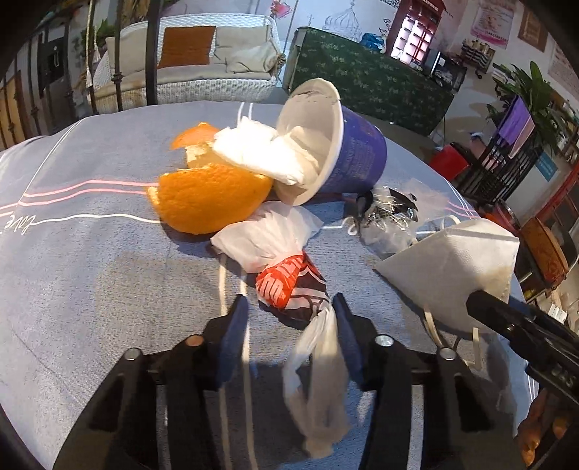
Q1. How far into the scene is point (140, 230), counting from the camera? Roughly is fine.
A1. Approximately 13 centimeters

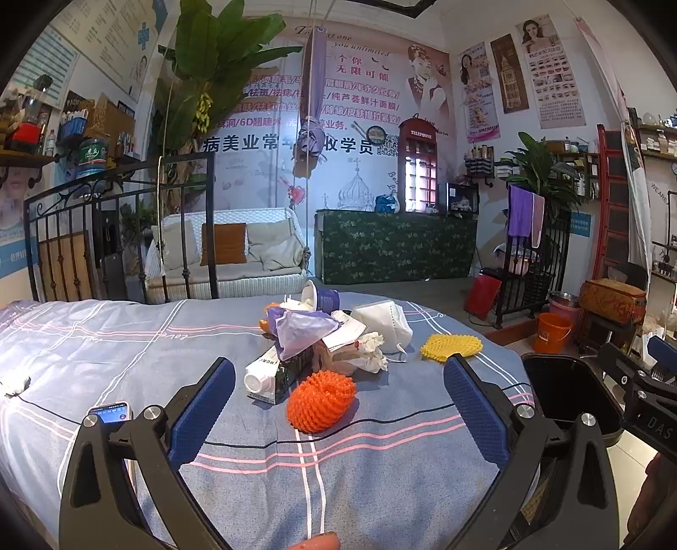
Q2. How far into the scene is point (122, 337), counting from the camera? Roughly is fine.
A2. Approximately 41 centimeters

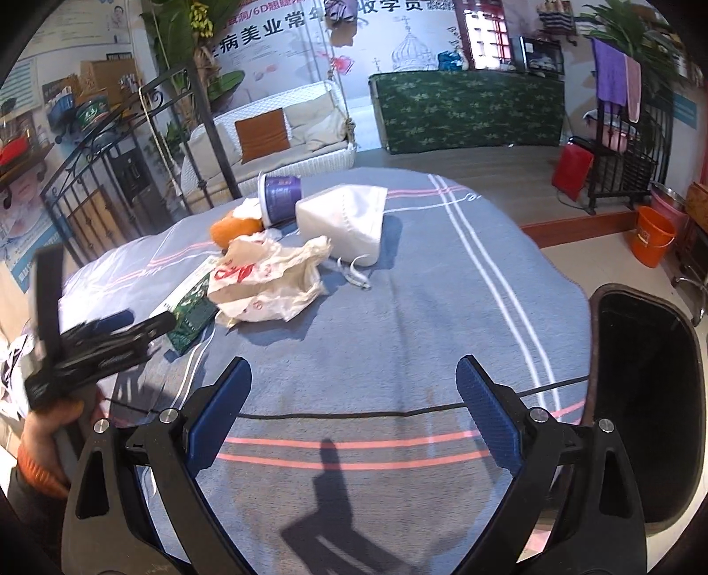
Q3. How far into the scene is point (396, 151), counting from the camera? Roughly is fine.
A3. Approximately 212 centimeters

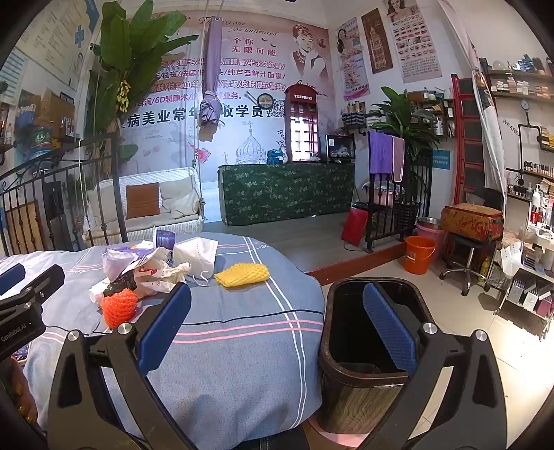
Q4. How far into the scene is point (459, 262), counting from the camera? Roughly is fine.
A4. Approximately 139 centimeters

